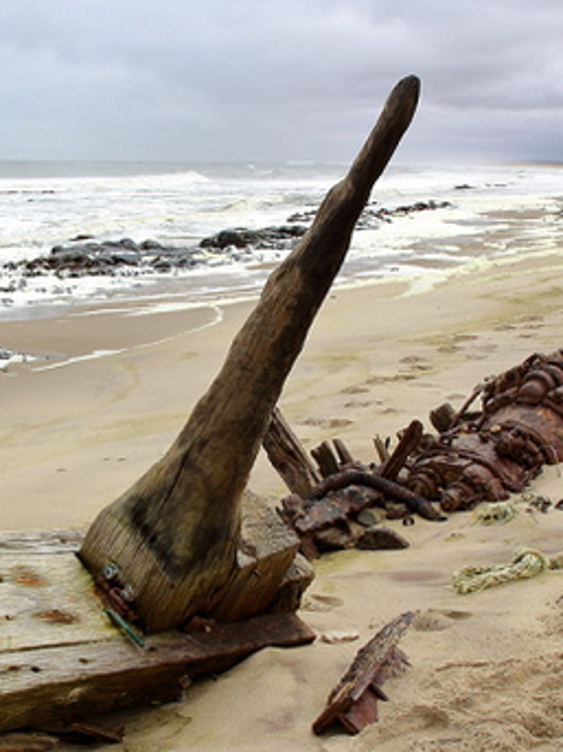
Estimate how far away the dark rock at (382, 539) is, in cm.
454.3
